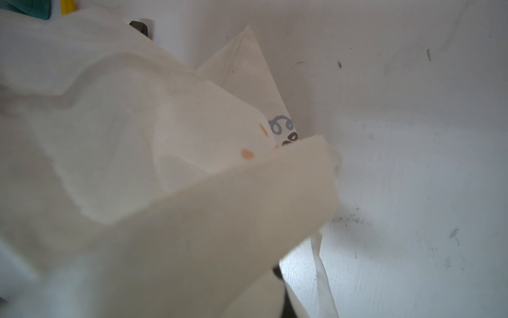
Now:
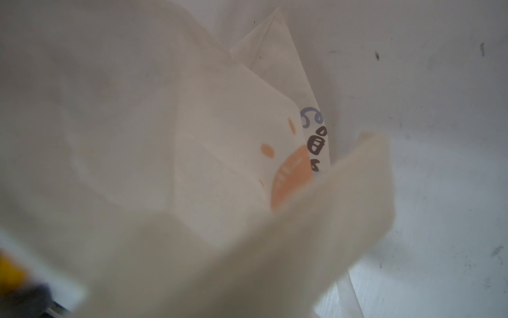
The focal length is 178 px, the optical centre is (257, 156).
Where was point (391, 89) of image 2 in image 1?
[354, 94]
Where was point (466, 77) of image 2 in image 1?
[416, 80]
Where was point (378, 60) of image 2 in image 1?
[340, 68]
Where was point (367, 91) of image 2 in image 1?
[333, 97]
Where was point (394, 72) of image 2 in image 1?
[355, 78]
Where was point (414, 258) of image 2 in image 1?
[385, 246]
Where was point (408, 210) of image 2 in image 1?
[377, 202]
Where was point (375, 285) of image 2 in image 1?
[352, 274]
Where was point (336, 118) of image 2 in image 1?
[307, 123]
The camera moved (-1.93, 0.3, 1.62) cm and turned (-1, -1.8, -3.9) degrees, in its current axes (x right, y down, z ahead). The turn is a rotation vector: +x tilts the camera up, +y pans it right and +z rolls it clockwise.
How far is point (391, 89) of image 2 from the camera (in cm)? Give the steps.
Same point in image 1: (354, 94)
Lens distortion: small
With the camera's turn undone = (354, 94) rotated by (1, 1.8, 3.9) degrees = (366, 96)
Shift in x = 366 - 391 = -25 px
Pixels from centre = 366 - 257 = 109 px
Depth = (focal length * move right - pixels from centre * move ahead) / shift = (178 * (-1.93) - 109 * 1.62) / (-25) = (-343.54 - 176.58) / (-25) = -520.12 / (-25) = 20.8 cm
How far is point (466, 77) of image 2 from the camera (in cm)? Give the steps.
Same point in image 1: (416, 80)
Lens distortion: small, but non-square pixels can throw off triangulation
Depth by eye ≈ 18.7 cm
